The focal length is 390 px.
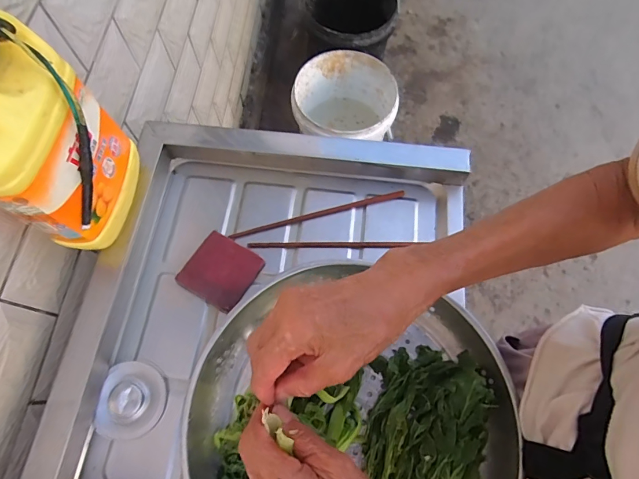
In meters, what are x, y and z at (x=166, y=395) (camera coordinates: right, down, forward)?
(-0.181, 0.185, 0.460)

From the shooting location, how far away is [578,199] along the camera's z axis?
0.894ft

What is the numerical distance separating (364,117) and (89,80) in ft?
3.099

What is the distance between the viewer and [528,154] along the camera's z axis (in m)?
1.455

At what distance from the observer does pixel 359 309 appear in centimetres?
23.2

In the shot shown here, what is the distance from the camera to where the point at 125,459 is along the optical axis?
1.437 feet

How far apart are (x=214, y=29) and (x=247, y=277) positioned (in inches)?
30.15

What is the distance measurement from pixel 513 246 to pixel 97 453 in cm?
48.4

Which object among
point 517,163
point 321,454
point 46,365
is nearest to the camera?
point 321,454

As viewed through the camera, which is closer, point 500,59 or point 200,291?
point 200,291

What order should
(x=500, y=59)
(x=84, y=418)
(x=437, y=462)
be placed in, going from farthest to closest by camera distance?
(x=500, y=59), (x=84, y=418), (x=437, y=462)

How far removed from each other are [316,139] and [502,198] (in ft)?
3.467

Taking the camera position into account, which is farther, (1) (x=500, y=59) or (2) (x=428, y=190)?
(1) (x=500, y=59)

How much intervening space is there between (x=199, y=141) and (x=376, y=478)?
0.460 meters

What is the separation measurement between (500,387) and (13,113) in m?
0.528

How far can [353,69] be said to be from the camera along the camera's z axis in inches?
48.32

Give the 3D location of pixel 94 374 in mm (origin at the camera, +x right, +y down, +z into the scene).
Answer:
(-265, 159, 457)

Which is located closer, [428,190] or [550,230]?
[550,230]

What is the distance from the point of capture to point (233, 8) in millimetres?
1108

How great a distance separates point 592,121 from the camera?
1.485 metres

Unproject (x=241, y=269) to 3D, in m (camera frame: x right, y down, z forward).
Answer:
(-0.099, 0.038, 0.494)

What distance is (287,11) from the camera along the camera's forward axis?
1.711m

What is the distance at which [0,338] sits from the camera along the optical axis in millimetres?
415
